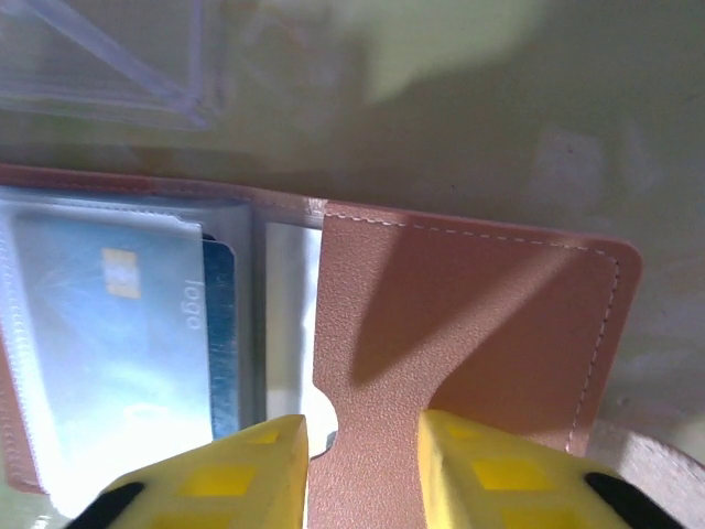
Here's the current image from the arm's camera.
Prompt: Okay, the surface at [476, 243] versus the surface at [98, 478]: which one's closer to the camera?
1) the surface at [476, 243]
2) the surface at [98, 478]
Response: 1

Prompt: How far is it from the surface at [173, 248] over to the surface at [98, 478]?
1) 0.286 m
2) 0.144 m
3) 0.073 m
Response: 3

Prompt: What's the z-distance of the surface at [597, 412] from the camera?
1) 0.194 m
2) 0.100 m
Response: 2

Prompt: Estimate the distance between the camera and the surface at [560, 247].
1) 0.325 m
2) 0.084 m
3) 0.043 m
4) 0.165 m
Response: 2

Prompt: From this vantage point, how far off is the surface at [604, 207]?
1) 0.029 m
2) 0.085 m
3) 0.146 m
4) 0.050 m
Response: 2

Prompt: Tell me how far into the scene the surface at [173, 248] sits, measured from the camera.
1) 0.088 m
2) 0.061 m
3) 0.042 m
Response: 1

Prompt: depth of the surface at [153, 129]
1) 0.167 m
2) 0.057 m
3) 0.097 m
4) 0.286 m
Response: 3

